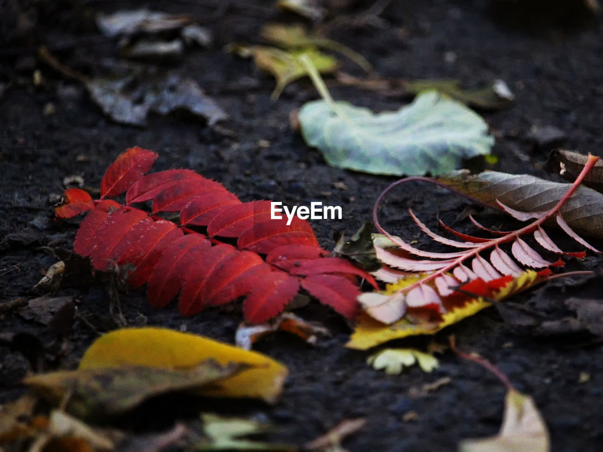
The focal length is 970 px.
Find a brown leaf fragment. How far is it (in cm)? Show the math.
Pixel: (123, 386)
Endpoints: (25, 384), (245, 366)
Apparent size = sqrt((245 - 25)**2 + (384 - 366)**2) = 221 px
True size ~ 7.6 cm
Depth = focal length * true size / apparent size = 970 * 7.6 / 221 = 33.4 cm
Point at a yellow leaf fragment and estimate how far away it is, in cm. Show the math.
Pixel: (188, 356)
Endpoints: (94, 341), (284, 379)
Apparent size = sqrt((284 - 94)**2 + (379 - 341)**2) = 194 px
True size ~ 7.0 cm
Depth = focal length * true size / apparent size = 970 * 7.0 / 194 = 35.0 cm
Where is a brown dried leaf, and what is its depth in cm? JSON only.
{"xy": [546, 197], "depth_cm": 44.5}
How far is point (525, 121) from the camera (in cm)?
58.5
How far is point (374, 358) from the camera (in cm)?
37.3
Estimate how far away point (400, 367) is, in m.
0.37
